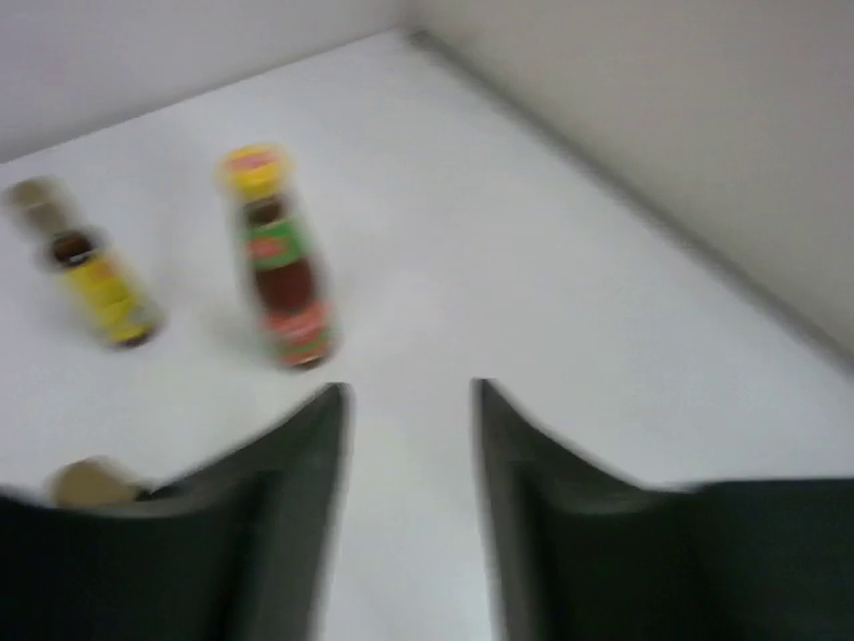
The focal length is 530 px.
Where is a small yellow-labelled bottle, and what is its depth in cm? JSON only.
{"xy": [123, 317], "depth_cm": 39.0}
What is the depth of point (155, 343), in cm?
42.3
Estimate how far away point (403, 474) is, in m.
0.375
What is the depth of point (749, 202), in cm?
47.9
